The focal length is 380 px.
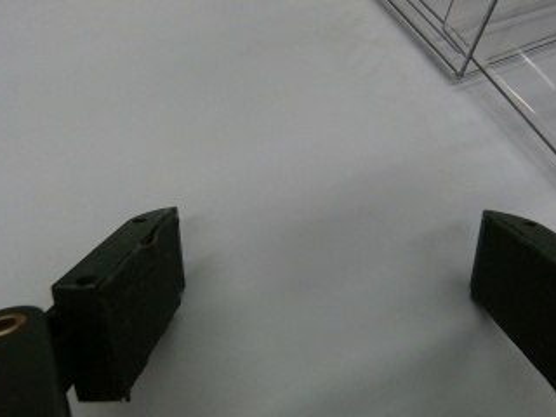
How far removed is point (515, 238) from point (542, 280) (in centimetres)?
1.0

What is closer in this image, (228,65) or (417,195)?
(417,195)

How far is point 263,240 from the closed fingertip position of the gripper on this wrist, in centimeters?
1.8

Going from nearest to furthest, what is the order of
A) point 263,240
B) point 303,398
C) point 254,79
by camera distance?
point 303,398 → point 263,240 → point 254,79

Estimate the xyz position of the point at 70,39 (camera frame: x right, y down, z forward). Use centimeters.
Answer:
(-8.6, -7.0, 15.9)

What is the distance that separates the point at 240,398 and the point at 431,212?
2.95 inches

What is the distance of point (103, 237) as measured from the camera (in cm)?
11.4

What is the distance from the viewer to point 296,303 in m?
0.102

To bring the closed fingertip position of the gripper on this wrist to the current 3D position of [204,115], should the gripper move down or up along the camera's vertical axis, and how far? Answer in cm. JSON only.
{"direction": "up", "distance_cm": 4.1}

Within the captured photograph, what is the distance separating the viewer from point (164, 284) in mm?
83

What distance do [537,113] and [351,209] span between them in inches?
3.10

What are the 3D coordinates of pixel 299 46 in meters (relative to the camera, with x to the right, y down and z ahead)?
(0.009, -0.065, 0.151)

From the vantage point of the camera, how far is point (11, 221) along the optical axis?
11.9 centimetres

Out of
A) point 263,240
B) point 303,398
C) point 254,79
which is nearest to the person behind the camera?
point 303,398

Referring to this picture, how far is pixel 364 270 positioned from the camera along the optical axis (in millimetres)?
106

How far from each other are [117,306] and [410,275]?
75 millimetres

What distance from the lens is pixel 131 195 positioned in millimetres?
121

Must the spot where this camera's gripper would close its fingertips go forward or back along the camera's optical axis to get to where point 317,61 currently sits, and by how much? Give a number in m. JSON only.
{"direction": "forward", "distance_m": 0.033}

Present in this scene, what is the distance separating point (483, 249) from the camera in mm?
84

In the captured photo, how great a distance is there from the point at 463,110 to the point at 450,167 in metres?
0.026

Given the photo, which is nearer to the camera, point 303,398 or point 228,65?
point 303,398

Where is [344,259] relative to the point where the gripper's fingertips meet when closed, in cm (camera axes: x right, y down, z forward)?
(0.5, 0.7, -0.6)

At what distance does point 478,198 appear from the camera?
0.376 feet

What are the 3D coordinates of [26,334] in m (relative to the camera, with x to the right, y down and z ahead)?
(-0.039, 0.020, 0.060)

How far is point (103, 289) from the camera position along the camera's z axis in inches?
2.48

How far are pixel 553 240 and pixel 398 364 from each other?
0.046 m
